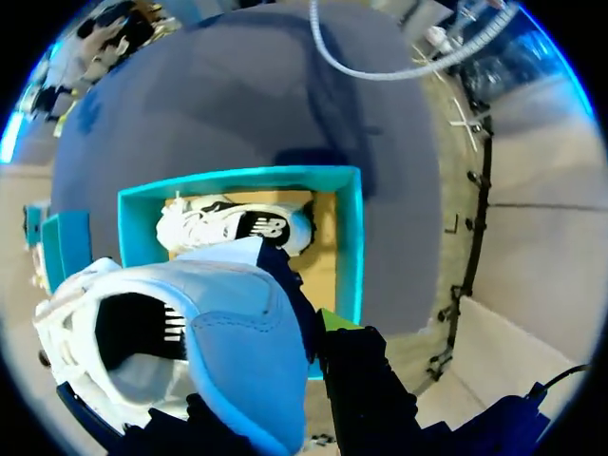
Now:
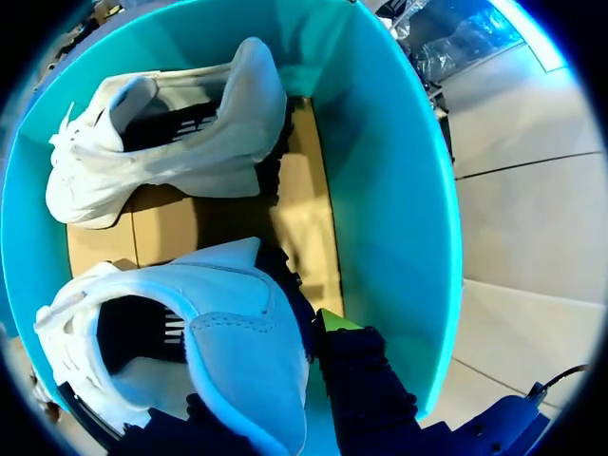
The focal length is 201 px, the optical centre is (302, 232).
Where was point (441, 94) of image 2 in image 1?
[489, 116]
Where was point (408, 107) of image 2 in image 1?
[355, 259]
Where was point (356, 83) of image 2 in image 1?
[349, 222]
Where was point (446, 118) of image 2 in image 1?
[489, 140]
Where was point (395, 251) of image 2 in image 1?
[347, 303]
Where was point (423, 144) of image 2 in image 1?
[355, 276]
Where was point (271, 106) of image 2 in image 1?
[303, 246]
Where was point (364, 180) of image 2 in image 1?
[345, 267]
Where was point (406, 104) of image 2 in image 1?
[355, 257]
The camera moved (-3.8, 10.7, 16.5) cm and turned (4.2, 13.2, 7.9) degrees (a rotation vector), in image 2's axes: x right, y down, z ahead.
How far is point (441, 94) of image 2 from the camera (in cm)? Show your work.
Match in image 1: (489, 116)
Lens distortion: too large to triangulate
Depth: about 114.5 cm
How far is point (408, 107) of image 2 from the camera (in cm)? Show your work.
Match in image 1: (355, 259)
Lens distortion: too large to triangulate
Depth: about 7.6 cm
